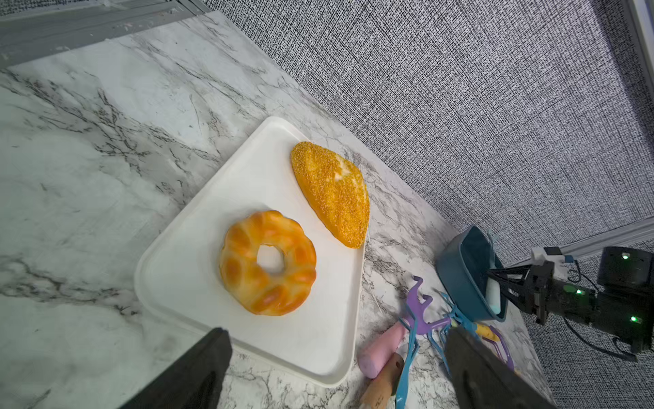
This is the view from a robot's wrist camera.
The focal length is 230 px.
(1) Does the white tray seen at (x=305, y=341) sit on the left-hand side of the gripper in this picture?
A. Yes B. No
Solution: A.
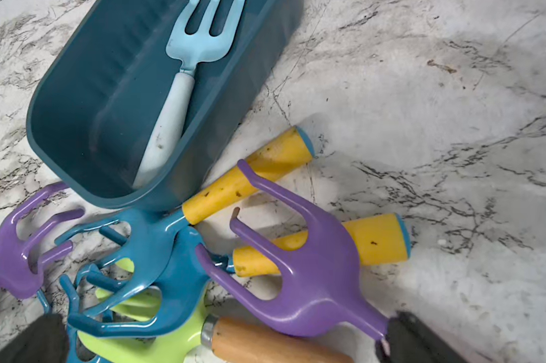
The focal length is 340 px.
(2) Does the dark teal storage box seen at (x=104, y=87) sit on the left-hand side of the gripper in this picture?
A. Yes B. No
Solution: A.
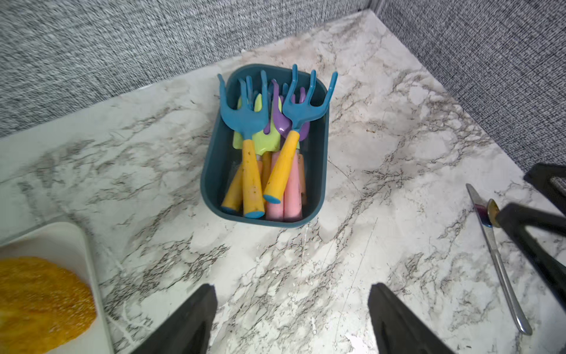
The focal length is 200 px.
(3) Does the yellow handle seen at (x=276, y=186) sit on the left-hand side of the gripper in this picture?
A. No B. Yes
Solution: B.
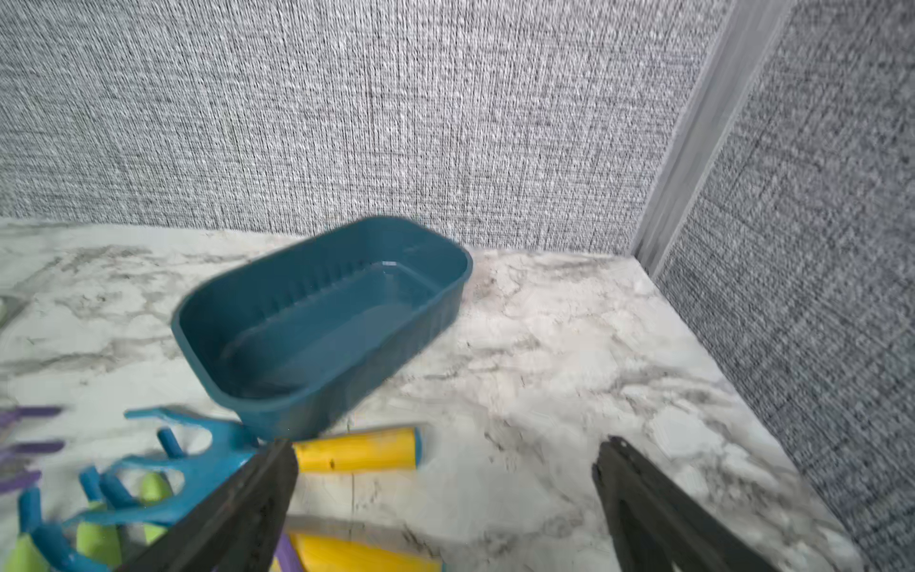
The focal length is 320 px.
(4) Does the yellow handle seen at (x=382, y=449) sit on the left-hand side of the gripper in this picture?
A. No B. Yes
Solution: B.
